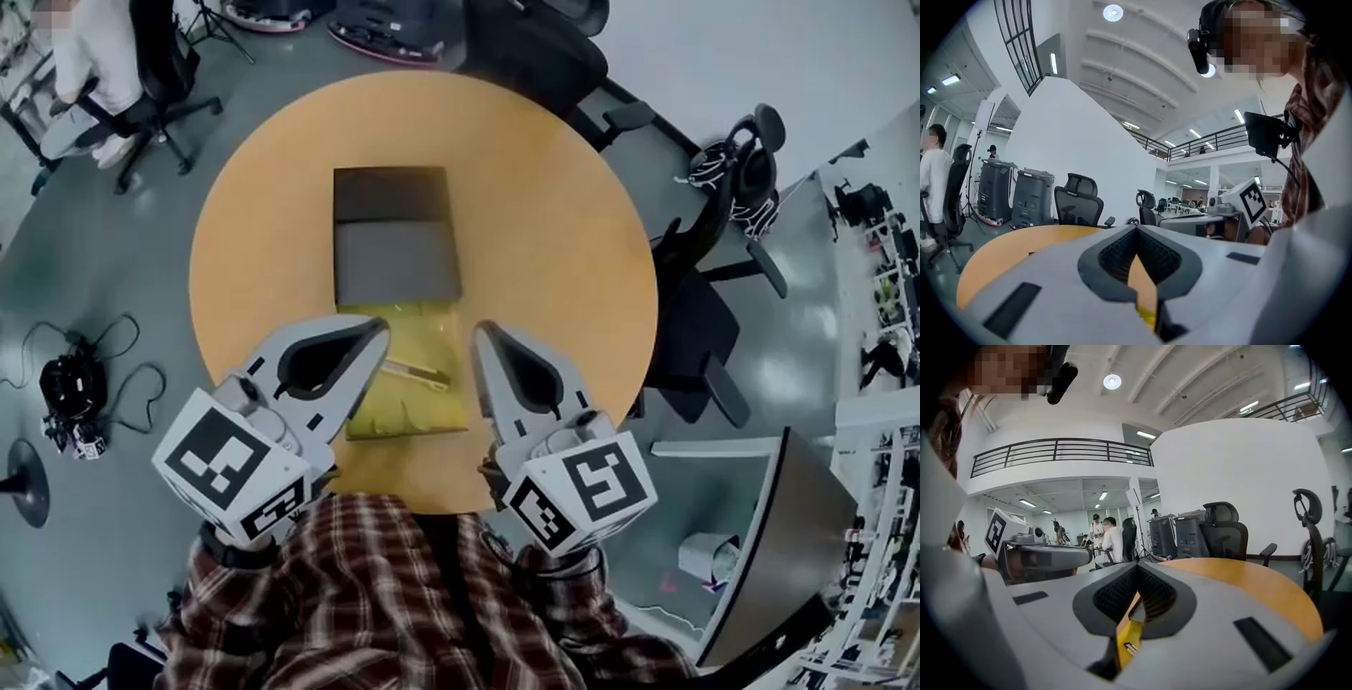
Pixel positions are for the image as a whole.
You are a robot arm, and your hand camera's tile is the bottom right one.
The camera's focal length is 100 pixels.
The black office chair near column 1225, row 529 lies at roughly 576 mm from the camera.
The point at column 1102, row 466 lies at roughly 2673 mm from the camera.
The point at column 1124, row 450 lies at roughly 3256 mm from the camera.
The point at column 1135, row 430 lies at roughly 4249 mm from the camera.
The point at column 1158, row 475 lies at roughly 3255 mm from the camera.
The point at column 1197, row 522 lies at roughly 1646 mm from the camera.
